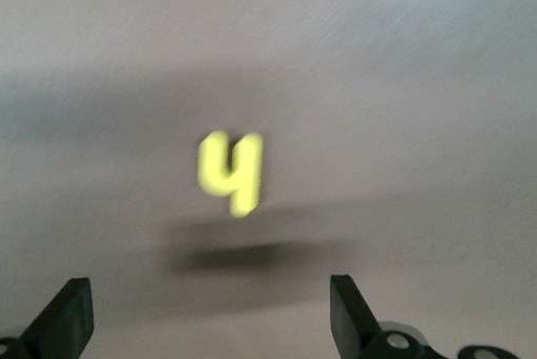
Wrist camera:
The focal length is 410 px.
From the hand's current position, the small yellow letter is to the right.
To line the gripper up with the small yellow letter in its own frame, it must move 0.039 m up.
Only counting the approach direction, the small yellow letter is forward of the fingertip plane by 0.011 m.
